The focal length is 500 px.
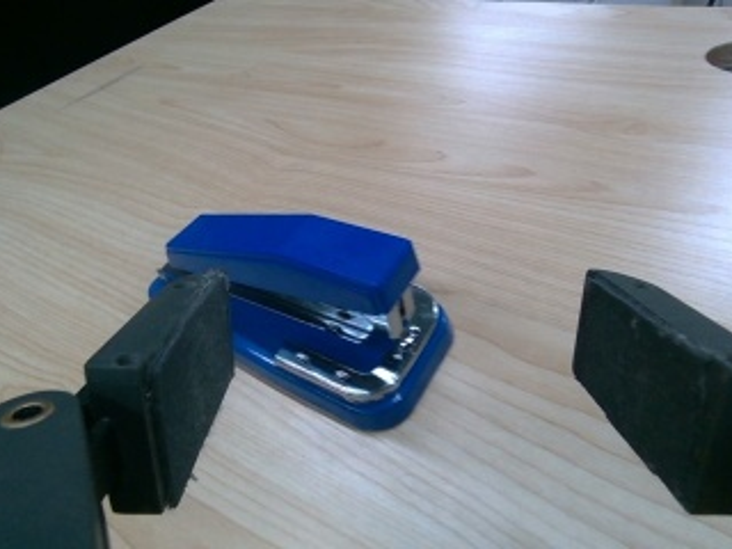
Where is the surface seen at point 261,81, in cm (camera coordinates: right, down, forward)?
(-8.4, -15.7, 40.3)

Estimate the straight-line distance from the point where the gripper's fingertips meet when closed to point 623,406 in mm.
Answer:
48

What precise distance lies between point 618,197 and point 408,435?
0.155 metres

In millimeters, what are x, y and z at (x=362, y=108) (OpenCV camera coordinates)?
(-2, -114, 341)

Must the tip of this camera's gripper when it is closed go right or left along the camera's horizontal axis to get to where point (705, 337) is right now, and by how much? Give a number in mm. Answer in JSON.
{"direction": "right", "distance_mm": 41}

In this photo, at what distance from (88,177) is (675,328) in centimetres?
35.5

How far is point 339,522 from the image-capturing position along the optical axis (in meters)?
0.152

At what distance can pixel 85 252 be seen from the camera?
0.273 meters

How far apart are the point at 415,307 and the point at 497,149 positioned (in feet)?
0.458

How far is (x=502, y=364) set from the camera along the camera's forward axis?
18.2cm

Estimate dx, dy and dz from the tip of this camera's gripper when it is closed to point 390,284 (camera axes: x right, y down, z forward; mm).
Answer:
(-2, -3, 34)

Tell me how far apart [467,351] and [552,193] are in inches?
4.14

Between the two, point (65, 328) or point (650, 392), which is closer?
point (650, 392)

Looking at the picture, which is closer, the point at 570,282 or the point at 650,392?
the point at 650,392

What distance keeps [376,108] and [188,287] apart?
0.278 m

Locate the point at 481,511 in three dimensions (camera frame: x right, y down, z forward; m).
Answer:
(0.034, 0.071, 0.148)

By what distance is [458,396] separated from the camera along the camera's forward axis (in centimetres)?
17.6

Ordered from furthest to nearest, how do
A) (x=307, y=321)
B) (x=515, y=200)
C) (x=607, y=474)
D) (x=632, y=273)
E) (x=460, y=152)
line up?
(x=460, y=152)
(x=515, y=200)
(x=632, y=273)
(x=307, y=321)
(x=607, y=474)

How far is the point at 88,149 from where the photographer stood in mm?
362

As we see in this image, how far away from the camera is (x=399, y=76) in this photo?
0.367m

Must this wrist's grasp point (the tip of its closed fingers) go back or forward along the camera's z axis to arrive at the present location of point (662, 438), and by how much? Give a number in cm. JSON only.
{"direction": "back", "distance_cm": 3.5}

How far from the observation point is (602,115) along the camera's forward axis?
0.289 meters

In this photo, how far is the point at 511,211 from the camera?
0.790ft

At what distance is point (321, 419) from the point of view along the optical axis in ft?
0.585

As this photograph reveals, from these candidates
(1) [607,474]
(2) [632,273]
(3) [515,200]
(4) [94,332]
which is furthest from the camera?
(3) [515,200]

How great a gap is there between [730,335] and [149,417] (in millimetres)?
83

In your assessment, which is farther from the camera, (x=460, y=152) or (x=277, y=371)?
(x=460, y=152)
